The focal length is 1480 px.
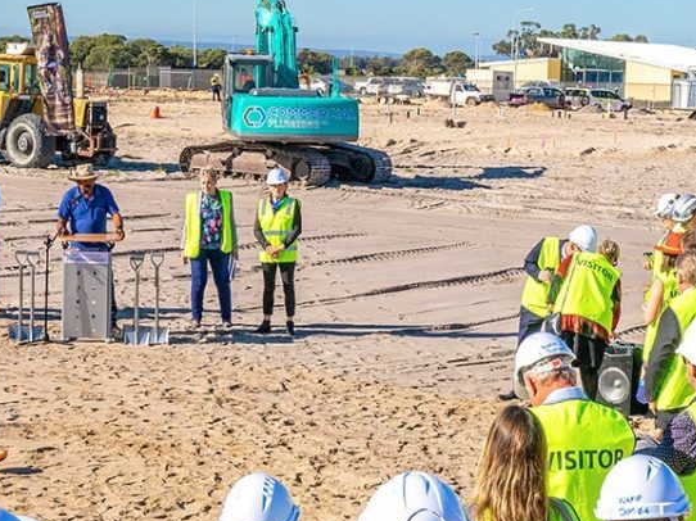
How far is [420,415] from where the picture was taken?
12.4m

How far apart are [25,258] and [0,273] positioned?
955 millimetres

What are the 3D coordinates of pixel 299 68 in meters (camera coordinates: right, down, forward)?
(-1.02, -4.10, 32.08)

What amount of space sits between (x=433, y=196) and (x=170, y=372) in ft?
51.2

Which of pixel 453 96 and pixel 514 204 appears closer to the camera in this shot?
pixel 514 204

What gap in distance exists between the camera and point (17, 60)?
107 ft

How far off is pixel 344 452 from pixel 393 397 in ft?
6.28

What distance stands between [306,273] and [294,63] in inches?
466

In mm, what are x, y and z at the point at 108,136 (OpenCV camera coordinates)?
(-5181, -2677, 32758)

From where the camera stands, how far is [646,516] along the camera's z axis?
342 centimetres

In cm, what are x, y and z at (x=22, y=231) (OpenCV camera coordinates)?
(-504, -44, 2341)

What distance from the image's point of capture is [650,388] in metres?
8.61

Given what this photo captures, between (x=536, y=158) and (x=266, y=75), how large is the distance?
35.2 feet

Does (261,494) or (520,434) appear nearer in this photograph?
(261,494)

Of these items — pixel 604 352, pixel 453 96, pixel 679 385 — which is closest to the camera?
pixel 679 385

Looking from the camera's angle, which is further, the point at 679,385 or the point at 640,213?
the point at 640,213

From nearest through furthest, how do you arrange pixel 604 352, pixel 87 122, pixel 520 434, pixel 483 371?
1. pixel 520 434
2. pixel 604 352
3. pixel 483 371
4. pixel 87 122

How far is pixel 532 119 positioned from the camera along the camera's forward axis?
187 feet

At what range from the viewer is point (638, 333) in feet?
52.1

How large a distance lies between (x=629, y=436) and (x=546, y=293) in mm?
6293

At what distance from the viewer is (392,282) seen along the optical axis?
19327 mm

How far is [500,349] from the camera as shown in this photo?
1522 cm

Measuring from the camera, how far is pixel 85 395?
42.1 ft
